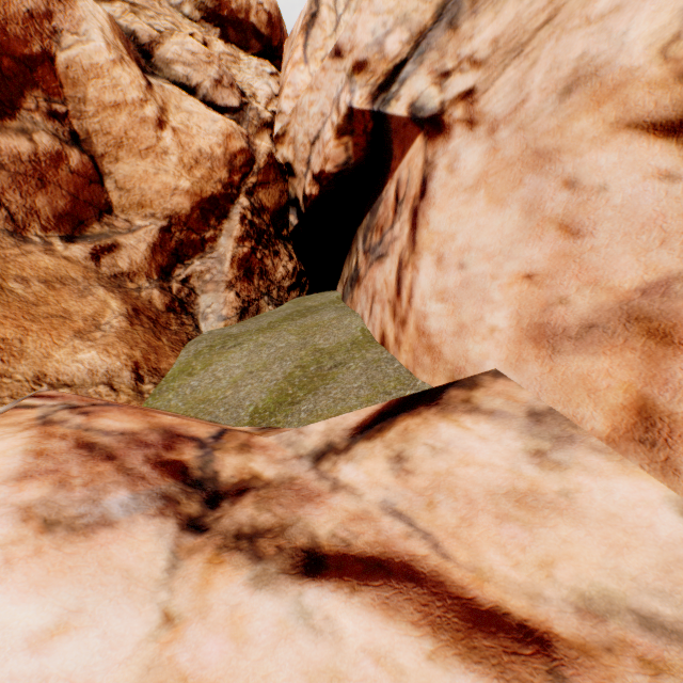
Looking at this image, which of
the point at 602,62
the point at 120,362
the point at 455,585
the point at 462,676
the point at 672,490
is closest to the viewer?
the point at 462,676

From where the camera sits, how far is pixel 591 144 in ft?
10.9

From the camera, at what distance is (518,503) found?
8.87ft

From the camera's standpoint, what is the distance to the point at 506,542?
8.19ft

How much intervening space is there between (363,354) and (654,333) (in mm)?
4564

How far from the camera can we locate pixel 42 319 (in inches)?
233

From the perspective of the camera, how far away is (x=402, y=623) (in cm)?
208

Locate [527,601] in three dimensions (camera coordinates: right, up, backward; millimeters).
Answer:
(1173, -1636, -2150)

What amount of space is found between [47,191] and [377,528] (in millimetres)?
8711

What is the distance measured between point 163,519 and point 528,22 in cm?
682

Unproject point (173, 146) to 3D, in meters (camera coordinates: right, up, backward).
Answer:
(-4.00, 4.63, -8.12)

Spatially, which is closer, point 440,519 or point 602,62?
point 440,519

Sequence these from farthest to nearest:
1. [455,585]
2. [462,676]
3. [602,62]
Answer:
[602,62] → [455,585] → [462,676]

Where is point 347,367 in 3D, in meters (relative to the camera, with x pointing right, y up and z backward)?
(0.11, -0.49, -6.40)

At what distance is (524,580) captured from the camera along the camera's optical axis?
7.47 feet

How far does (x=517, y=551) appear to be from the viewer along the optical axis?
2436mm

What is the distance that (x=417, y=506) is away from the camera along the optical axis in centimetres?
288

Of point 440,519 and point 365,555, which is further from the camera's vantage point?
point 440,519

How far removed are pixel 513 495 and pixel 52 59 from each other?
33.8 ft

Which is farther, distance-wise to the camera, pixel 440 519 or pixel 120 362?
pixel 120 362

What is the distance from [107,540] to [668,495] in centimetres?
414

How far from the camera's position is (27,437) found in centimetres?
358

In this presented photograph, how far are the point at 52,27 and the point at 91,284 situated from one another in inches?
188
